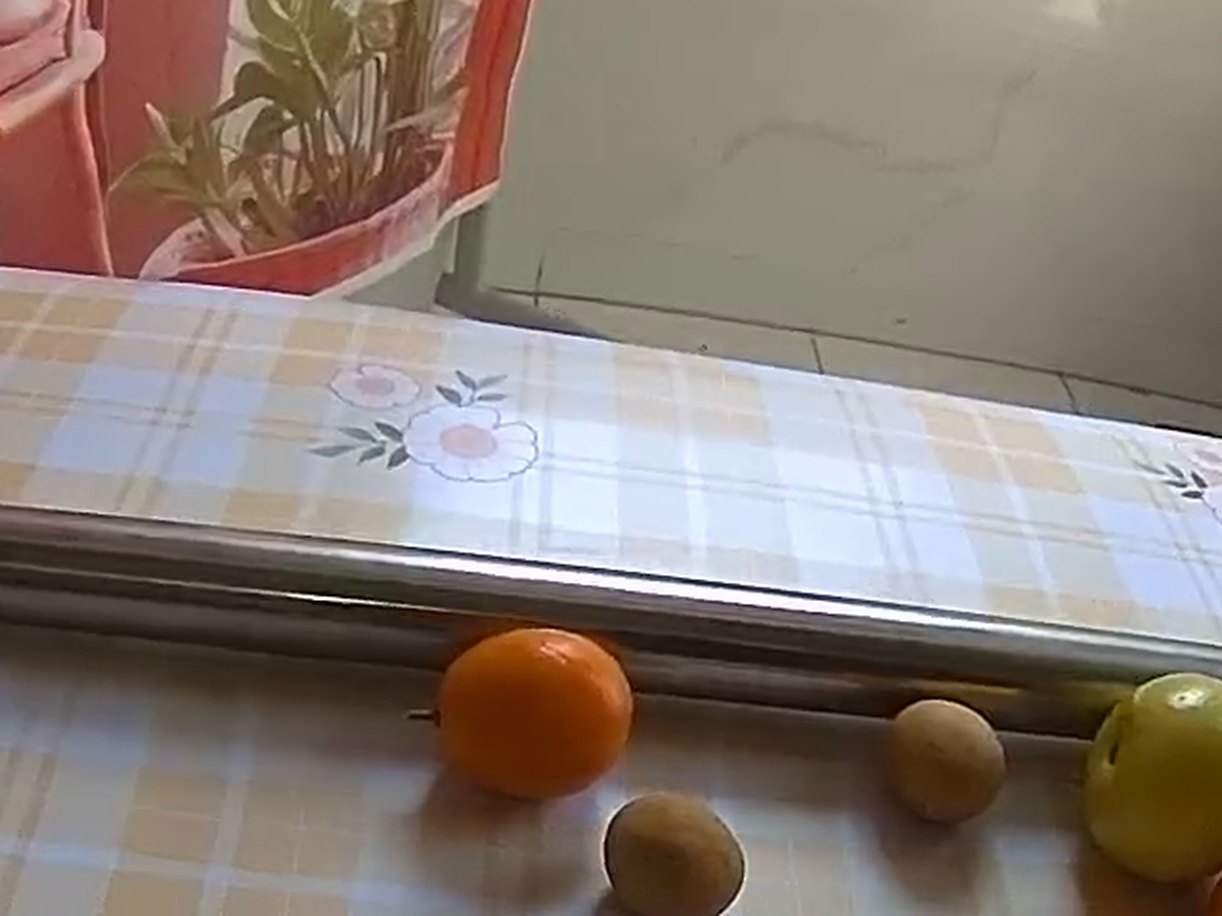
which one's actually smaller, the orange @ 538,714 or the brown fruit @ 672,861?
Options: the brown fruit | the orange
the brown fruit
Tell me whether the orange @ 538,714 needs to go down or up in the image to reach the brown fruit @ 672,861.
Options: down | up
down
